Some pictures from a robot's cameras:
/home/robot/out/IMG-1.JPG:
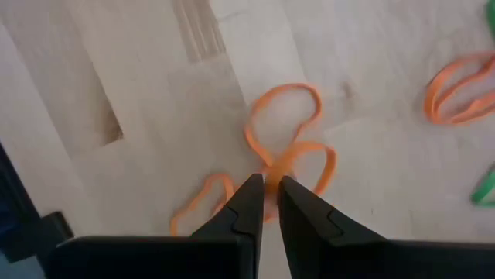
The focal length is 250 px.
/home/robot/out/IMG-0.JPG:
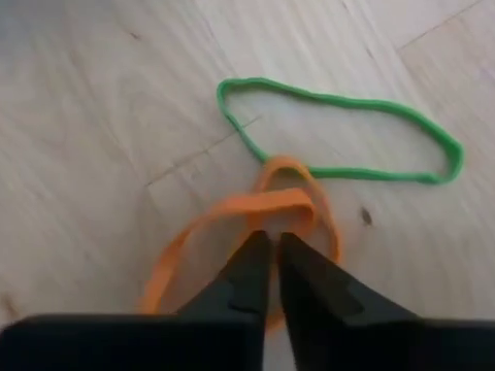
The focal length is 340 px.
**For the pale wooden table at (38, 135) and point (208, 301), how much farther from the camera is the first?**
around 5.6 centimetres

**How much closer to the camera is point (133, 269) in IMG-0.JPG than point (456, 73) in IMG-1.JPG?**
6.2 centimetres

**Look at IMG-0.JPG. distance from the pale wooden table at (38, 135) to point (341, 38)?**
around 10.9 centimetres

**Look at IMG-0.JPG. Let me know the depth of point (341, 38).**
around 10.7 centimetres

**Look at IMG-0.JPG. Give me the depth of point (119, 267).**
around 11.6 centimetres

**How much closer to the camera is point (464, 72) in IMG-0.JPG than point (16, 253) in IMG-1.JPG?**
9.7 centimetres

